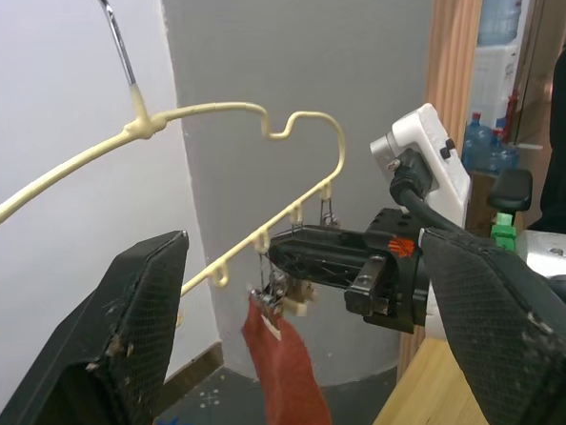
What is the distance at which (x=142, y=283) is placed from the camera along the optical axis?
7.1 cm

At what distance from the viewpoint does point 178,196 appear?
39.83 inches

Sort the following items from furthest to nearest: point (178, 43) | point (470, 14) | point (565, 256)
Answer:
point (178, 43), point (470, 14), point (565, 256)

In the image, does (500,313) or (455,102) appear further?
(455,102)

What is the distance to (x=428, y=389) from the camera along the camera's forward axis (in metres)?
0.405

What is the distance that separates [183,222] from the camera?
3.430ft

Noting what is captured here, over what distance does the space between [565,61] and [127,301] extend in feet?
3.772

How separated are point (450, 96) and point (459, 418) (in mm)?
328

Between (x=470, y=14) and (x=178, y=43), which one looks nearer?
(x=470, y=14)

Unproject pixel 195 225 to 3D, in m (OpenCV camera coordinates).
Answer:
(-0.254, 0.036, 1.076)

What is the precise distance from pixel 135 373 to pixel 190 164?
3.133 feet

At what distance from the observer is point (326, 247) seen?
206 mm

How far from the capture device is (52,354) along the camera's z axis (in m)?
0.059

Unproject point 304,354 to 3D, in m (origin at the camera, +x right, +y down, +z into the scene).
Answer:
(0.012, 0.080, 0.214)

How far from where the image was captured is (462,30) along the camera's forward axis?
1.179 ft

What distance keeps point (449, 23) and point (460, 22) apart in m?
0.010

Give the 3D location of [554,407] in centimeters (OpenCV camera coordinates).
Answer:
(4.4, 3.2, 6.1)

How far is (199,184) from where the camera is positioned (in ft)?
3.267

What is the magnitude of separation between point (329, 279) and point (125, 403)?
151 millimetres

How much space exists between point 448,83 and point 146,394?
40.8 centimetres

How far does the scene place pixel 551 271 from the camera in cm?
16.4

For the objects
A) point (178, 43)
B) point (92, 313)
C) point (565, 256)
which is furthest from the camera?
point (178, 43)

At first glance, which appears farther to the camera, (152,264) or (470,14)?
(470,14)
